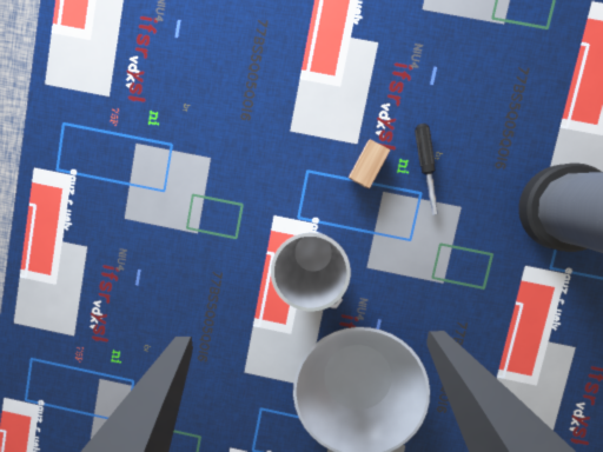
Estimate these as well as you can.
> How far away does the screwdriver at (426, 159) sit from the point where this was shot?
around 405 millimetres
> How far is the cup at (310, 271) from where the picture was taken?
around 431 millimetres
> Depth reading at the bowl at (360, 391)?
around 441 millimetres
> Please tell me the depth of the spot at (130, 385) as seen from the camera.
around 459 millimetres
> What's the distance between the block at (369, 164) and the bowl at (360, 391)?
around 250 millimetres
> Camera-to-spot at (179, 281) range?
around 445 millimetres
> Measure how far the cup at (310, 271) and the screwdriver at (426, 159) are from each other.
around 169 millimetres
